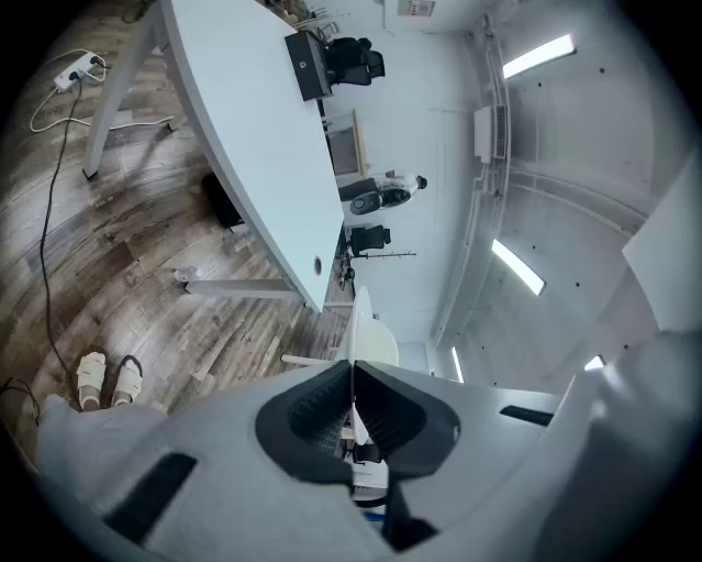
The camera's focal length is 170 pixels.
1. The spot at pixel 273,178 is how far from the camera?
29 cm.
2. Compute the depth of the spot at pixel 446,293 in camera coordinates.
432 cm.
3. distance camera the spot at pixel 437,165
263 cm.
4. Compare the depth of the spot at pixel 463,368 and the spot at pixel 267,330. Which is farther?
The spot at pixel 463,368.
5. Let me know the depth of the spot at pixel 470,217.
279 cm.
6. Tell me the distance between the spot at pixel 446,293 and the spot at pixel 273,178.
498 cm.
